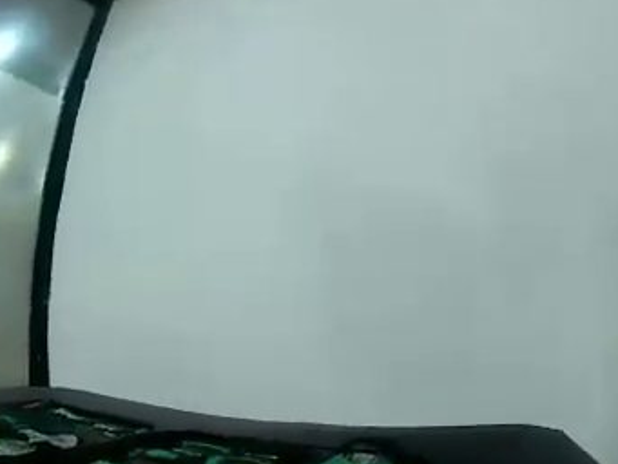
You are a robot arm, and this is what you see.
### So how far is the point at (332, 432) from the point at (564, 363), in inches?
14.7 inches

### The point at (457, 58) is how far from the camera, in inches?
25.9 inches

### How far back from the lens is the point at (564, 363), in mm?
468 millimeters

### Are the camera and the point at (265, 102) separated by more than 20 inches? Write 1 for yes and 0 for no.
1

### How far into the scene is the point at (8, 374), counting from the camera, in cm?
80.0 centimeters

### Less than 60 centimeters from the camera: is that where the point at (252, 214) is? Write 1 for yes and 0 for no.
0

